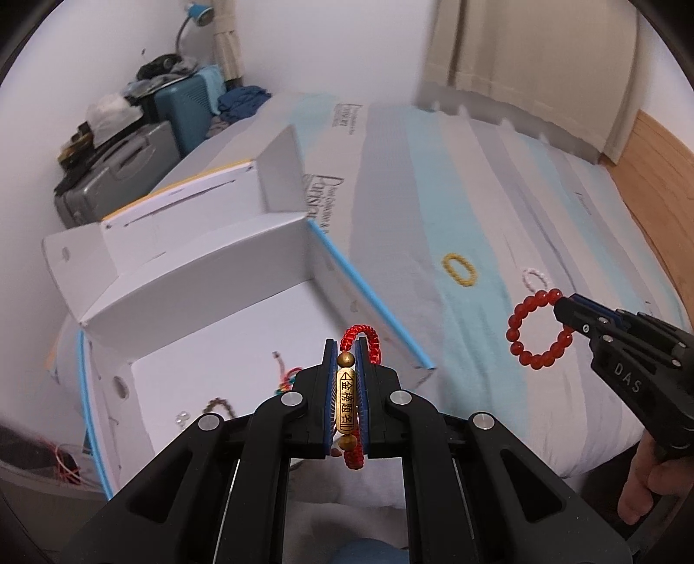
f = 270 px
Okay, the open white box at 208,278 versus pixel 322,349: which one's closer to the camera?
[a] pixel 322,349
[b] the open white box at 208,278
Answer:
[b]
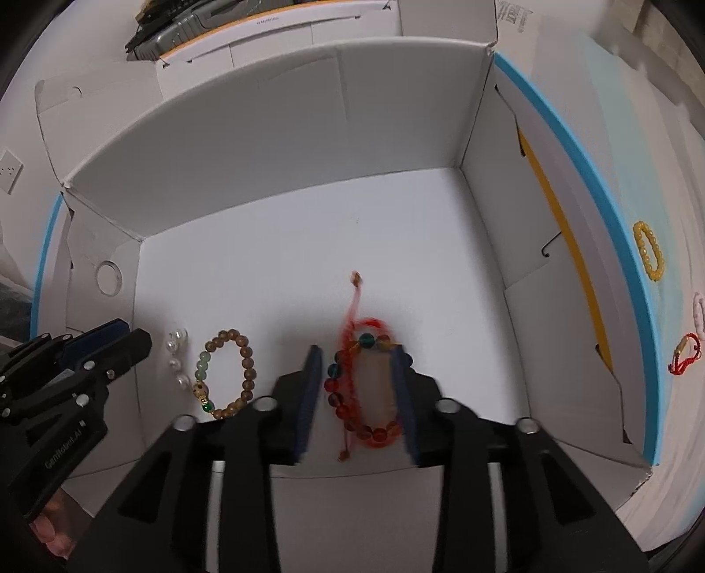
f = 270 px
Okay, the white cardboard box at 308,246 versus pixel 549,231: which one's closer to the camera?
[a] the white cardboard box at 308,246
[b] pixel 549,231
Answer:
[b]
